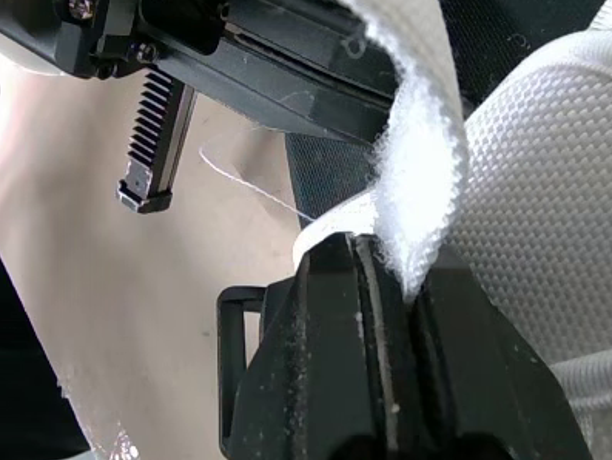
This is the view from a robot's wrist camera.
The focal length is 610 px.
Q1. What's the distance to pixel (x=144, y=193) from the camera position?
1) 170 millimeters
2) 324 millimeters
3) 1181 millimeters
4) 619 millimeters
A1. 1

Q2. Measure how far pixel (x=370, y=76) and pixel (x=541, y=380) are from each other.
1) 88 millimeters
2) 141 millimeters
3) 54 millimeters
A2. 3

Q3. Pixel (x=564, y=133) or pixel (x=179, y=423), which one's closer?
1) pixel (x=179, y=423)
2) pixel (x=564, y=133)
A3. 2

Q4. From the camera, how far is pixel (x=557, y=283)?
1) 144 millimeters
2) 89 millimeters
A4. 2

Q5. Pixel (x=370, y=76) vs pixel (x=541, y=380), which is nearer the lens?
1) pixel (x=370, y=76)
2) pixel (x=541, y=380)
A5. 2

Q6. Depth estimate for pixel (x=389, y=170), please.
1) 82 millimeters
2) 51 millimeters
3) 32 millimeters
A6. 1

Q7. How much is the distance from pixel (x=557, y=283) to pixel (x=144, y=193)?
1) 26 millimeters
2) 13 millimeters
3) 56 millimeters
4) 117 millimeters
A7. 4

